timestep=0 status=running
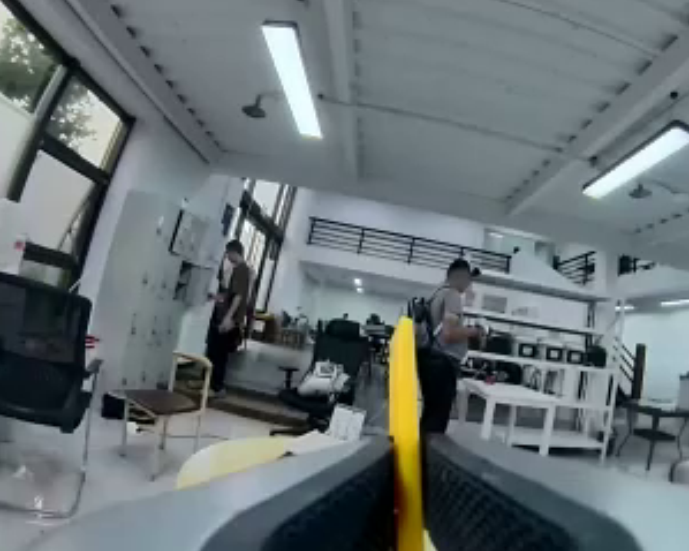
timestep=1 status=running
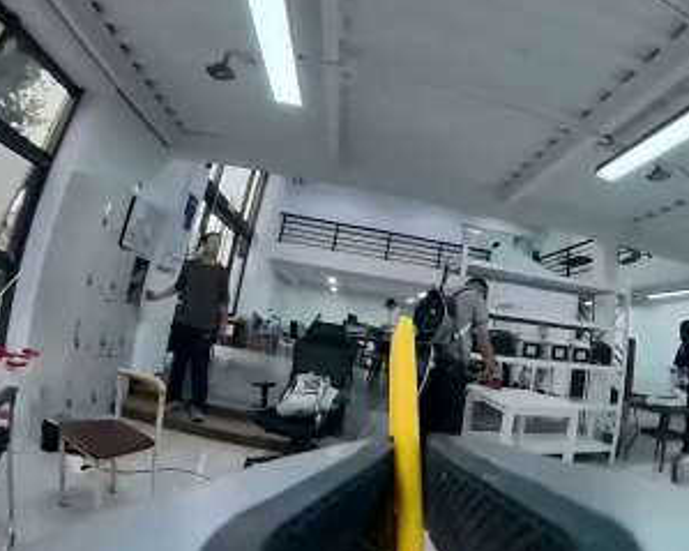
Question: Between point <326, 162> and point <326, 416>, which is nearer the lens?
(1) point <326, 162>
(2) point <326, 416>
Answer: 2

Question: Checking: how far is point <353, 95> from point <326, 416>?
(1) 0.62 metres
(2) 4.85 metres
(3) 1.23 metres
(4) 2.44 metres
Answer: 4

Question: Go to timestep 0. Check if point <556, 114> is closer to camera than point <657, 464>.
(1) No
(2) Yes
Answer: 2

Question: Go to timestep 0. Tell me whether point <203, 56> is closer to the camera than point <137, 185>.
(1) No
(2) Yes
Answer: 2

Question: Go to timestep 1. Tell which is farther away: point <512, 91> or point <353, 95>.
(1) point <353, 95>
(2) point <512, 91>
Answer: 1

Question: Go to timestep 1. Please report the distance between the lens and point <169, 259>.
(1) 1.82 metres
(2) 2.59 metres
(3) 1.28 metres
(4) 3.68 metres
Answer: 4

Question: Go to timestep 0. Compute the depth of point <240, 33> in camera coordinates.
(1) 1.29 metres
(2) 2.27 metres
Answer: 2

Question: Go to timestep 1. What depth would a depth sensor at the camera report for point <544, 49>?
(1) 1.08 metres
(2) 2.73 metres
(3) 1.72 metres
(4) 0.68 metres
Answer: 3

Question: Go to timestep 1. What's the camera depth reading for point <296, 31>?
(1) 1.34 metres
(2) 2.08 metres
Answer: 2

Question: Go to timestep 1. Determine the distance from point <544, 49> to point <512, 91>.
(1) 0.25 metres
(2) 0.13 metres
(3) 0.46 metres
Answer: 3

